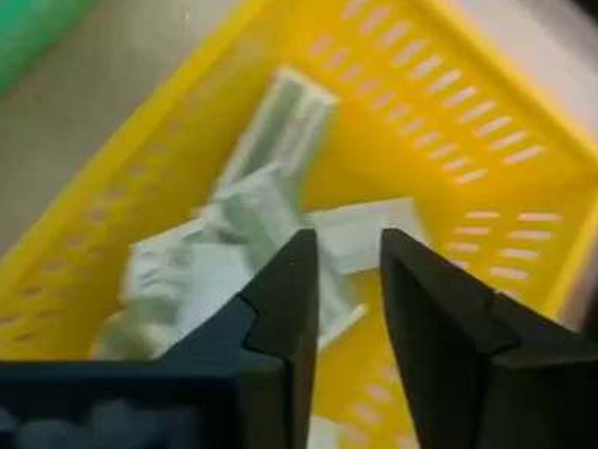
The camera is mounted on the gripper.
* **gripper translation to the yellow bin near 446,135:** right by 1.4 in, up by 0.3 in, forward by 2.7 in
